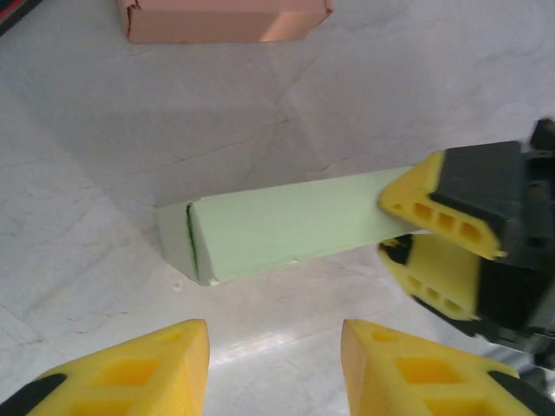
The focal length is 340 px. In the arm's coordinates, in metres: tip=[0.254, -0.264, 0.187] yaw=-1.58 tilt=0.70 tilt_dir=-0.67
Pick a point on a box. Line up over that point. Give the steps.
Box: pixel (151, 21)
Where the gripper would land: (165, 275)
Offset right in the picture ~ -0.019 m
Offset up in the picture ~ 0.166 m
Picture right, in the arm's axes = (cos(yaw), sin(yaw)) = (cos(-1.58), sin(-1.58)) = (-0.009, -1.000)
Picture up, in the arm's axes = (-sin(yaw), cos(yaw)) = (1.000, -0.009)
Move = offset right * picture right + offset up * picture up = -0.019 * (-0.009, -1.000) + 0.166 * (1.000, -0.009) = (0.166, 0.018) m
Target = tip + move = (0.254, -0.264) + (0.166, 0.018) = (0.420, -0.246) m
Distance to move = sqrt(0.166**2 + 0.018**2) = 0.167 m
Lined up already (within 0.02 m)? 0.167 >= 0.02, so no
